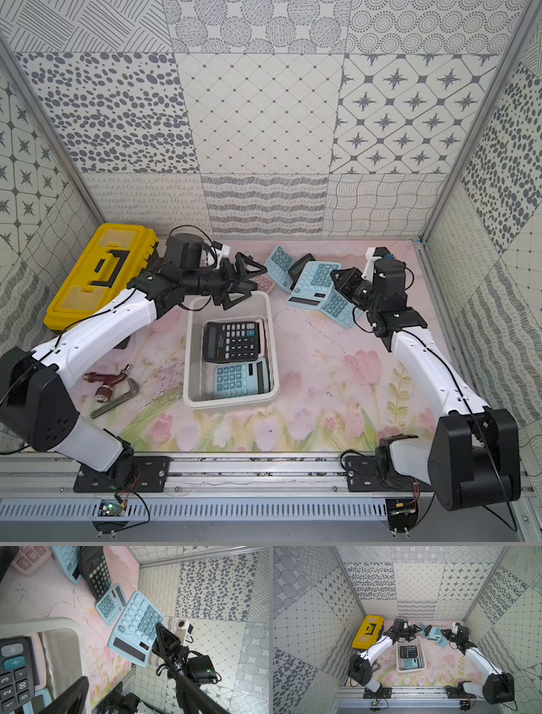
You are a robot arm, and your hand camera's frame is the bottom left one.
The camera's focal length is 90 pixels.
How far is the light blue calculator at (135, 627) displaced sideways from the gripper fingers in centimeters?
0.7 cm to the right
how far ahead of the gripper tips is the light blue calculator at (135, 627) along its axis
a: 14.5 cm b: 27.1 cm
a
